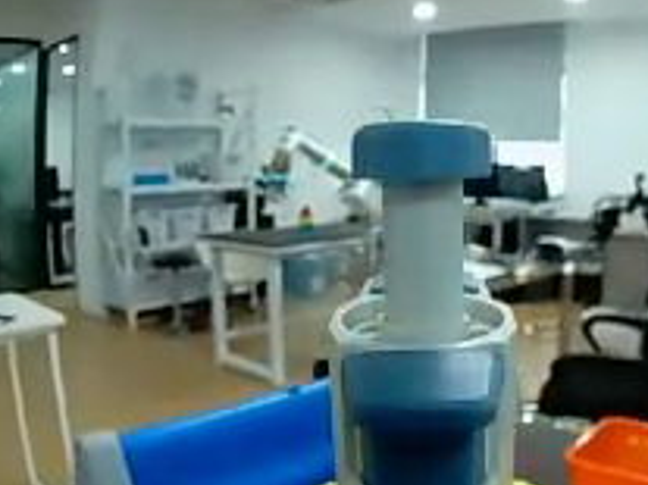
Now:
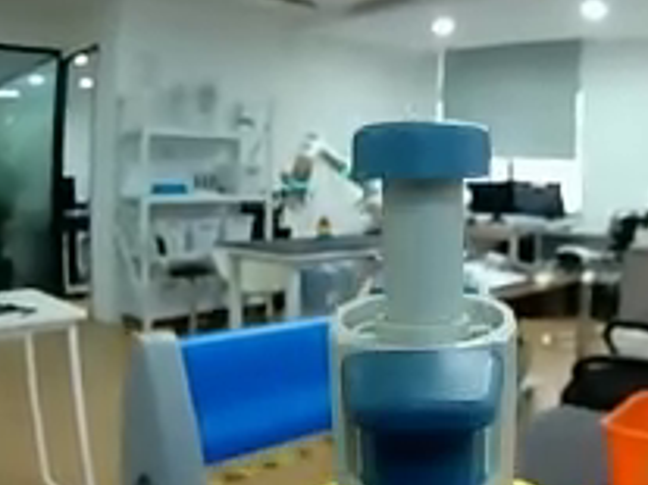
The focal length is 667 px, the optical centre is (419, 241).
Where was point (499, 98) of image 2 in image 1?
[482, 82]
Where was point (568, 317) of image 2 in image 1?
[550, 303]
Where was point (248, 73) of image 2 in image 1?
[229, 60]
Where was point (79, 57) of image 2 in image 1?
[61, 47]
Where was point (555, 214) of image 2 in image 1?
[539, 197]
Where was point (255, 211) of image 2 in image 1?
[237, 199]
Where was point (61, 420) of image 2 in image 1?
[47, 418]
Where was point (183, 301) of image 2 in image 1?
[166, 292]
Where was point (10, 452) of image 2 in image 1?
out of view
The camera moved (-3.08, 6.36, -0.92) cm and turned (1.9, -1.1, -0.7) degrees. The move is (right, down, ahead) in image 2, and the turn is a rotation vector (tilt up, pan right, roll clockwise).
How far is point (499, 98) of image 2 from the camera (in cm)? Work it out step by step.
Same point in image 1: (482, 82)
Lens distortion: small
Corrected for the turn = (482, 82) rotated by (-1.9, 1.1, 0.7) degrees = (496, 106)
Shift in y = 106 - 98 = 8 px, too small to triangulate
Estimated depth ≈ 628.2 cm
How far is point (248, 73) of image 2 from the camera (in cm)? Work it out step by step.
Same point in image 1: (229, 60)
Lens distortion: too large to triangulate
Estimated depth ≈ 536.4 cm
